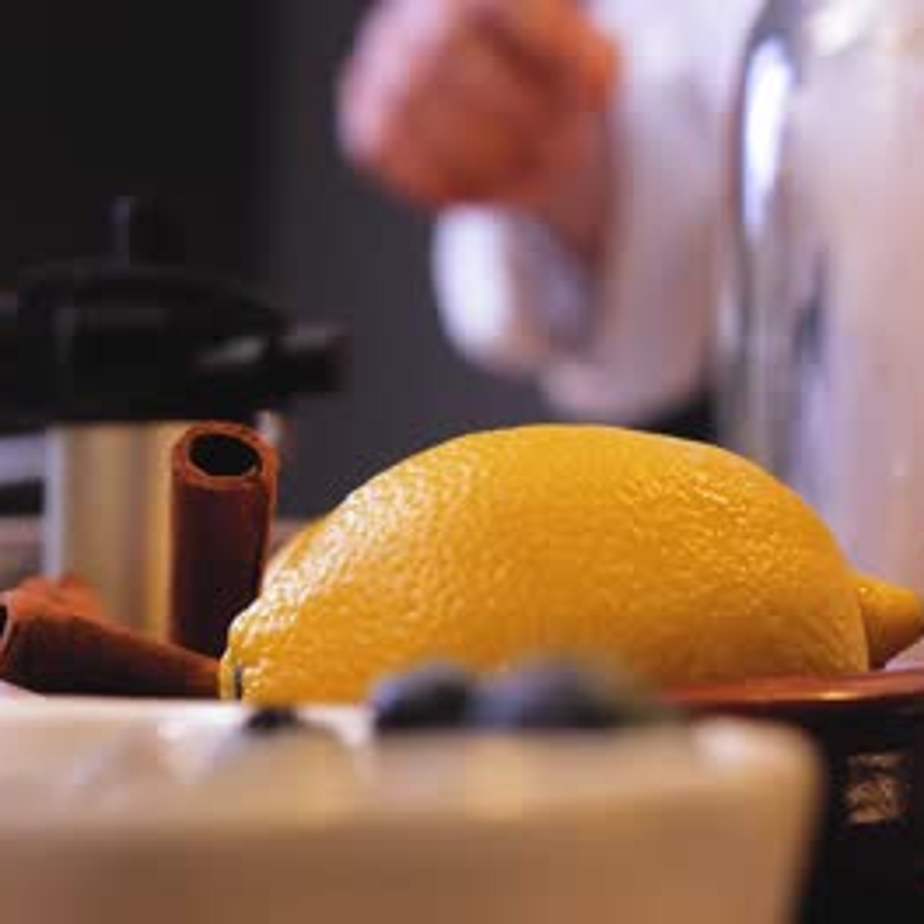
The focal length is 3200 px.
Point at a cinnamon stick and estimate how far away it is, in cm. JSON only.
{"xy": [218, 530], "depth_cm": 43.7}
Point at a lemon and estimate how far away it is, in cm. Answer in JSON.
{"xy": [565, 568], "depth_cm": 39.9}
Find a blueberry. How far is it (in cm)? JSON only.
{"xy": [565, 698], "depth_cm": 29.6}
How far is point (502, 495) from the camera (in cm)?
40.6
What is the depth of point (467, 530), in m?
0.402
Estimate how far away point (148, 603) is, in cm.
60.4
